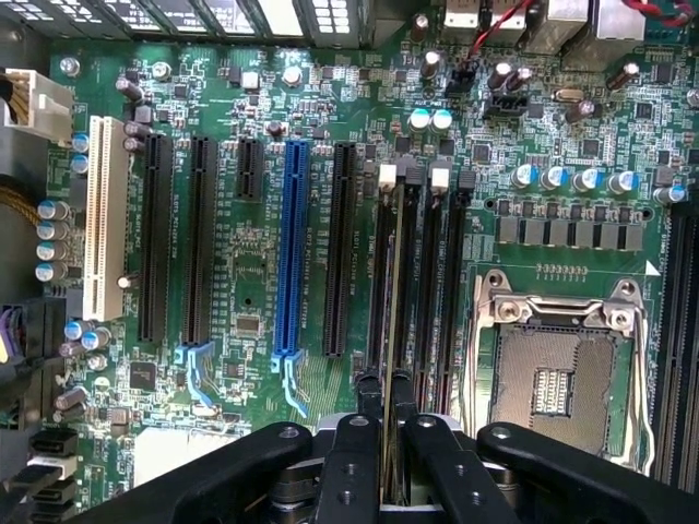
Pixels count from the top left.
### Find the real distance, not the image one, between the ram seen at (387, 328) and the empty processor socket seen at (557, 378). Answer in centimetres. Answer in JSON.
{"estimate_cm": 7.7}

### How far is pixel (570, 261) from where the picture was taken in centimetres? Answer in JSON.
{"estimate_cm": 18.4}

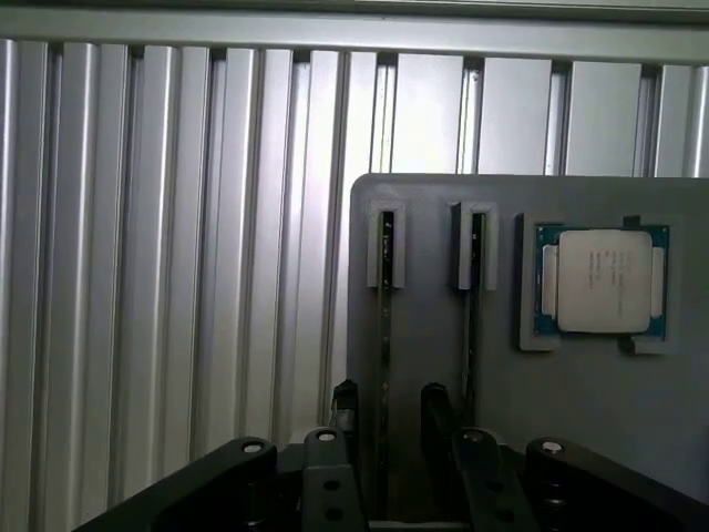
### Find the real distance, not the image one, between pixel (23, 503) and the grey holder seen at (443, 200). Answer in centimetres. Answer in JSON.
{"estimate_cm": 25.0}

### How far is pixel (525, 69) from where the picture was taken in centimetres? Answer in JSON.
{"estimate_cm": 19.7}

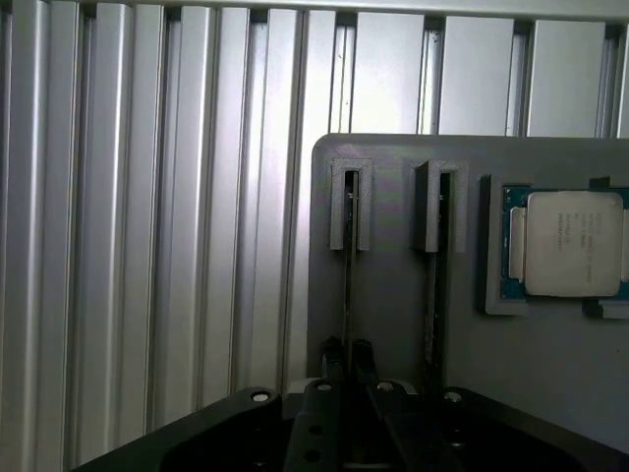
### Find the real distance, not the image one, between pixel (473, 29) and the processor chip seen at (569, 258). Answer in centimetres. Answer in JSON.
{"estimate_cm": 10.7}

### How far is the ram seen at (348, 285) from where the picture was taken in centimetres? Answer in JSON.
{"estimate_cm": 15.9}

